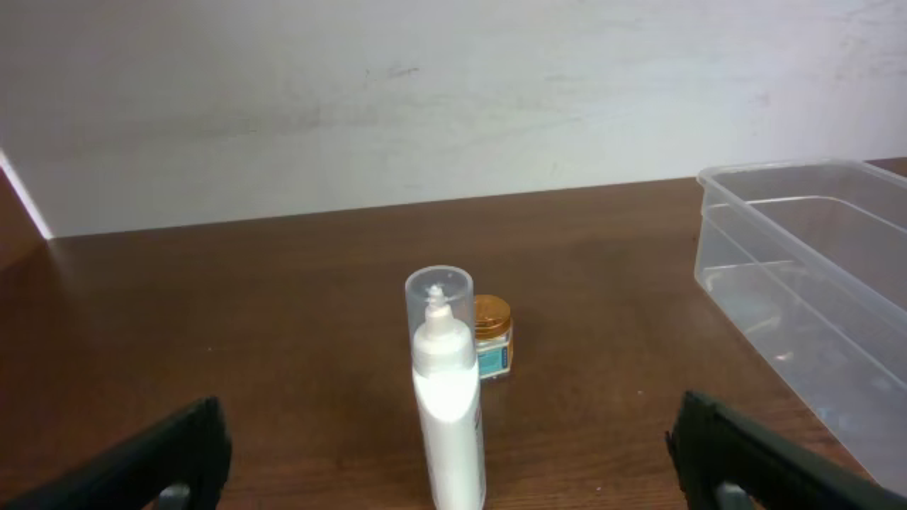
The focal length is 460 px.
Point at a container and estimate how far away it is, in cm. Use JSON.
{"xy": [801, 257], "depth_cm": 27.3}
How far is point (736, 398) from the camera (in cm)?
30.2
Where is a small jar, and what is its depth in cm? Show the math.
Pixel: (492, 309)
Edges: (491, 295), (496, 376)
Span in the image = √((496 - 491)² + (376 - 295)²) = 81 px
Real span ≈ 5.9 cm
Depth = focal length · real span / span in the image = 460 · 5.9 / 81 = 33.5 cm
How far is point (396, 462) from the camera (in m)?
0.283
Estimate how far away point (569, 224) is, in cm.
54.0
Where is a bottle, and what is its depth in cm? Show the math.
Pixel: (440, 285)
Edges: (415, 391), (477, 386)
Span in the image = √((477 - 415)² + (391 - 386)²) = 62 px
Real span ≈ 2.7 cm
Depth = focal length · real span / span in the image = 460 · 2.7 / 62 = 20.0 cm
